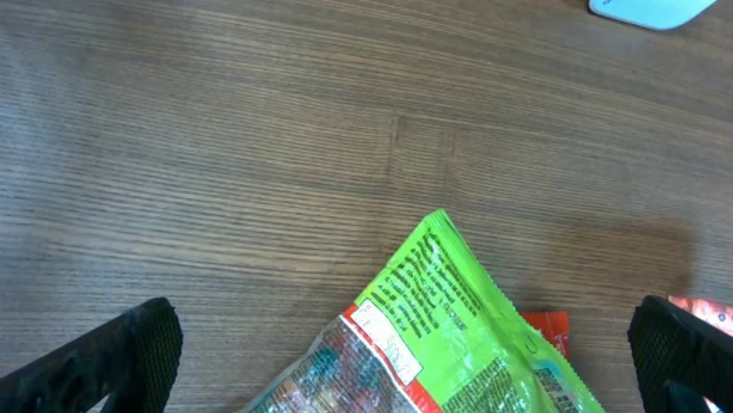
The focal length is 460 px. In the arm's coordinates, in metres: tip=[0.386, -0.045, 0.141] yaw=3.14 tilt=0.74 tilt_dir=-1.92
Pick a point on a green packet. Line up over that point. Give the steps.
Green packet: at (430, 349)
Where the gripper would land: (318, 290)
Error right in the image: about 0.054 m
Error up in the image: about -0.027 m
Image right, in the arm's axes = (cos(yaw), sin(yaw)) = (cos(3.14), sin(3.14)) = (-1.000, 0.002)
Image up, in the arm's axes = (-sin(yaw), cos(yaw)) = (-0.002, -1.000)
Move = error right * image right + error up * image up = 0.054 * (-1.000, 0.002) + (-0.027) * (-0.002, -1.000) = (-0.054, 0.027) m
New position = tip + move = (0.386, -0.045) + (-0.054, 0.027) = (0.332, -0.018) m
Length of the move = sqrt((-0.054)^2 + 0.027^2) = 0.060 m
Lined up to begin with (within 0.02 m)? 0.060 >= 0.02, so no
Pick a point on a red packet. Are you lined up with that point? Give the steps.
Red packet: at (549, 320)
Where the gripper would land: (318, 290)
Error right in the image: about 0.137 m
Error up in the image: about -0.018 m
Image right, in the arm's axes = (cos(yaw), sin(yaw)) = (cos(3.14), sin(3.14)) = (-1.000, 0.002)
Image up, in the arm's axes = (-sin(yaw), cos(yaw)) = (-0.002, -1.000)
Move = error right * image right + error up * image up = 0.137 * (-1.000, 0.002) + (-0.018) * (-0.002, -1.000) = (-0.137, 0.018) m
New position = tip + move = (0.386, -0.045) + (-0.137, 0.018) = (0.249, -0.027) m
Length of the move = sqrt((-0.137)^2 + 0.018^2) = 0.138 m
Lined up (within 0.02 m)? 0.138 >= 0.02, so no
